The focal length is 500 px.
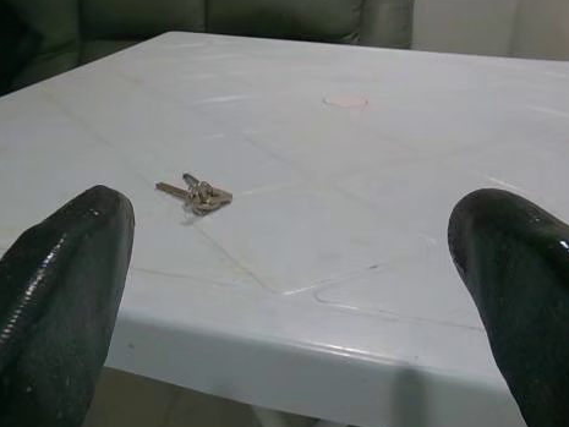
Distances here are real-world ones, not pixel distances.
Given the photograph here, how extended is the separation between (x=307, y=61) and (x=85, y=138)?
45.4cm

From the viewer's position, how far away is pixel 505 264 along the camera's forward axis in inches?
3.37

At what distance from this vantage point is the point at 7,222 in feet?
0.981

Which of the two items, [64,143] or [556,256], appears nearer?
[556,256]

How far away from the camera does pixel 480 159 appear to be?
43.0 centimetres

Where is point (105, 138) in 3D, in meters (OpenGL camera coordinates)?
(-0.160, 0.067, -0.432)

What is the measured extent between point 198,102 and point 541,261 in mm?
502

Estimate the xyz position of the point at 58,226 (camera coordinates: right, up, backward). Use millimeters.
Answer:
(-35, -2, -75)

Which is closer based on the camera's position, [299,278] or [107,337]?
[107,337]

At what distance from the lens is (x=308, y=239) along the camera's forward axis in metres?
0.300

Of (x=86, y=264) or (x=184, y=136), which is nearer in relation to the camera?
(x=86, y=264)

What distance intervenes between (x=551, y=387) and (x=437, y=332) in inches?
6.53

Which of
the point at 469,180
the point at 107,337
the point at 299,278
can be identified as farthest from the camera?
the point at 469,180

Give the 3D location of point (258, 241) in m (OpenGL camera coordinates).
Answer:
(-0.016, -0.016, -0.295)

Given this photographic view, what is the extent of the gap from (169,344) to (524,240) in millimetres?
184

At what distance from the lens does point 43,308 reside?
0.062 meters

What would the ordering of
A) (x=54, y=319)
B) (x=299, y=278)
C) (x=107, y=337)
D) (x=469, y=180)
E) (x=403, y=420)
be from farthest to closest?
(x=469, y=180)
(x=299, y=278)
(x=403, y=420)
(x=107, y=337)
(x=54, y=319)

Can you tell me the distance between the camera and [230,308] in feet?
0.792

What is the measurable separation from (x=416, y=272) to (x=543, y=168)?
21.1cm

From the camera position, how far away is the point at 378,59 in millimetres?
821

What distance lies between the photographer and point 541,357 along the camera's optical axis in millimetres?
78

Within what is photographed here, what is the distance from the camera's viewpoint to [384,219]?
0.327 m

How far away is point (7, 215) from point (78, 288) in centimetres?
27.5
